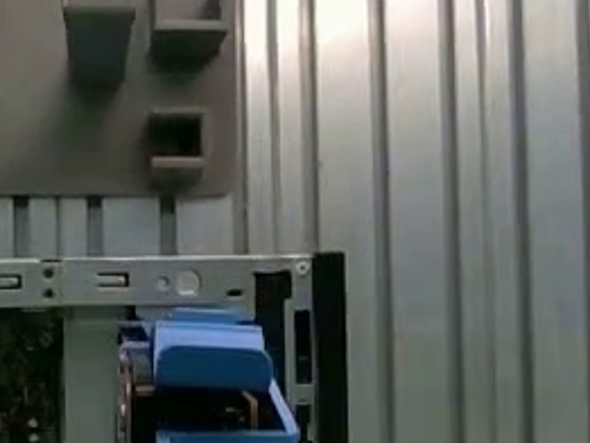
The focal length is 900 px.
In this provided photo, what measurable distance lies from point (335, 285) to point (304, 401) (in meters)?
0.04

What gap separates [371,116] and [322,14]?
0.06 metres

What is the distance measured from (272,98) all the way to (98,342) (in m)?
0.23

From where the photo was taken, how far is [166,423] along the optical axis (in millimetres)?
122

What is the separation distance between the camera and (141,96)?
19.02 inches

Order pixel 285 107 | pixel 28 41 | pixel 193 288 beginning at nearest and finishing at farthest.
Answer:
pixel 193 288 < pixel 28 41 < pixel 285 107

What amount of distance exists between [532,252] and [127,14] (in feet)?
0.94

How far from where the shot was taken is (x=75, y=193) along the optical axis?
471 mm

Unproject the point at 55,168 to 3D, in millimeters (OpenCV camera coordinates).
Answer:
(-128, -29, 469)

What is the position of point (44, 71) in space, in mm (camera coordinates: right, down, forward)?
(-135, -81, 472)

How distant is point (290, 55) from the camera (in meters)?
0.51

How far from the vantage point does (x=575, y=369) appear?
53.2 centimetres

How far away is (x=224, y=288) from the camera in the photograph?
1.042 feet

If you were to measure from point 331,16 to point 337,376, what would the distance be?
25.5 cm

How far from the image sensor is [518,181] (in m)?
0.53

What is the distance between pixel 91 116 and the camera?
0.48 metres

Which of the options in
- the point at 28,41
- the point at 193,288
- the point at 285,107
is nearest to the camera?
the point at 193,288

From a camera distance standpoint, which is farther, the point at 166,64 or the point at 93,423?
the point at 166,64

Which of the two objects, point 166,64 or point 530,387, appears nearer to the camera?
point 166,64

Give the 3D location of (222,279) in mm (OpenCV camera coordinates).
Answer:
(-26, 21, 318)

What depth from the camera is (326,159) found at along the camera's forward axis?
0.51m

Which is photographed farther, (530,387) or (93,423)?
(530,387)

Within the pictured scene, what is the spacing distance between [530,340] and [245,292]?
25.9 centimetres
